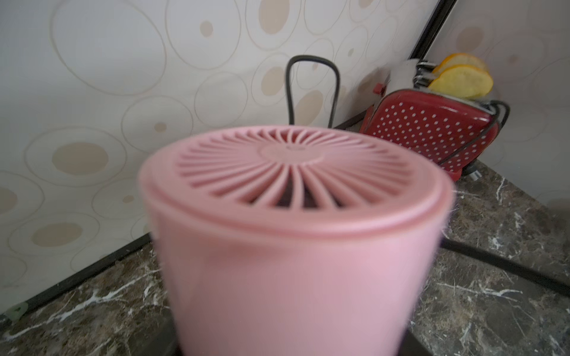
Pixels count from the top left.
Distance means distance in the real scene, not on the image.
[INFO] direct distance the point at (434, 34)–the point at (126, 163): 33 in
[INFO] the point at (126, 163) depth (from camera): 13 in
[INFO] the point at (476, 241) distance from the point at (433, 140): 9 in
[INFO] the point at (93, 54) to the point at (45, 152) straight line: 5 in
[INFO] depth at the point at (45, 152): 10 in
[INFO] viewer distance to the point at (476, 241): 18 in
